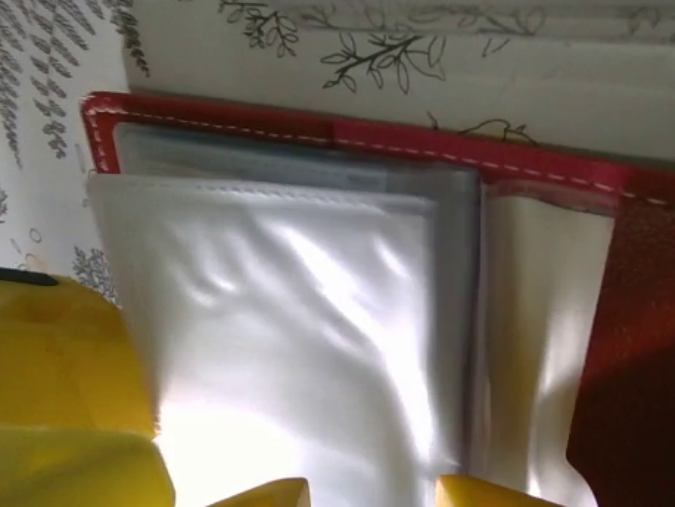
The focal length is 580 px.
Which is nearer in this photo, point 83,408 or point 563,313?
point 563,313

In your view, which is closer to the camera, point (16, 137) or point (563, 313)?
point (563, 313)

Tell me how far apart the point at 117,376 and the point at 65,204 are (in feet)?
0.205

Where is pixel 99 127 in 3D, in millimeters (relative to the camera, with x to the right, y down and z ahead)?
(-50, -26, 125)

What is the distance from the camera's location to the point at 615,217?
0.223 feet

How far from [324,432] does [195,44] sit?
0.071 m

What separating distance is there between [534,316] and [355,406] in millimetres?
34

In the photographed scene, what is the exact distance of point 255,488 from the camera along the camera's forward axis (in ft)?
0.277

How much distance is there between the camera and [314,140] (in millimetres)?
92

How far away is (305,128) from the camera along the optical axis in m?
0.092

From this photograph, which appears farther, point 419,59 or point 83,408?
point 83,408

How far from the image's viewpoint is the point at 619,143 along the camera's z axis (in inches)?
2.59

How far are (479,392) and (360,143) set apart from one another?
0.138 ft

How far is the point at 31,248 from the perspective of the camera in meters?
0.174

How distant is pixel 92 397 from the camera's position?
107mm

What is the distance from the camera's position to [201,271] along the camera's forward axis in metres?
0.101

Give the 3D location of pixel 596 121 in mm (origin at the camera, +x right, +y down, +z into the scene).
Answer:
(30, -15, 67)

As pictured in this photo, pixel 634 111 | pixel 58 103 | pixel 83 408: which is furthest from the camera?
pixel 58 103

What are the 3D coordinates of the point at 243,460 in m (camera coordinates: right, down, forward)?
(-0.019, 0.042, 0.115)

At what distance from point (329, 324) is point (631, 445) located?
0.047 m

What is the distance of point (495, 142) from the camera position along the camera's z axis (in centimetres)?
7.5

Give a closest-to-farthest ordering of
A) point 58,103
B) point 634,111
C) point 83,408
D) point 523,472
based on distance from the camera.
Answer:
1. point 634,111
2. point 523,472
3. point 83,408
4. point 58,103
